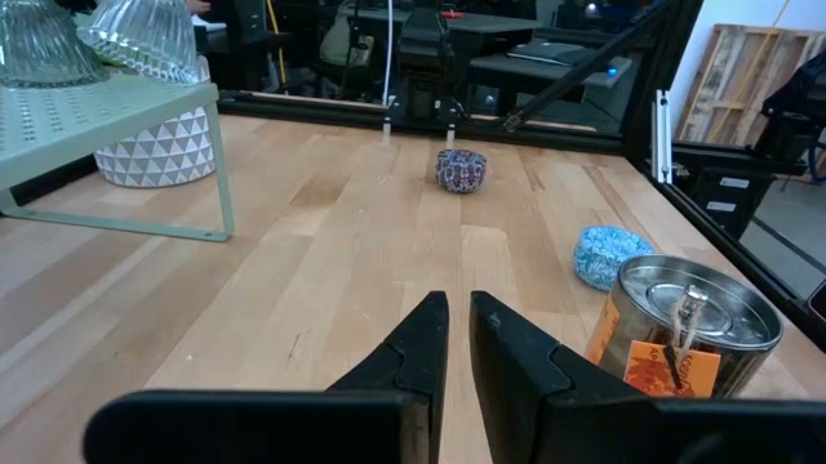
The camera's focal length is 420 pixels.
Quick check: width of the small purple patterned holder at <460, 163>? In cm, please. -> 6.0
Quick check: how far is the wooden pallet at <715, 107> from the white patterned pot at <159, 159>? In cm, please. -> 417.0
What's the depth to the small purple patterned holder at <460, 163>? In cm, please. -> 50.7
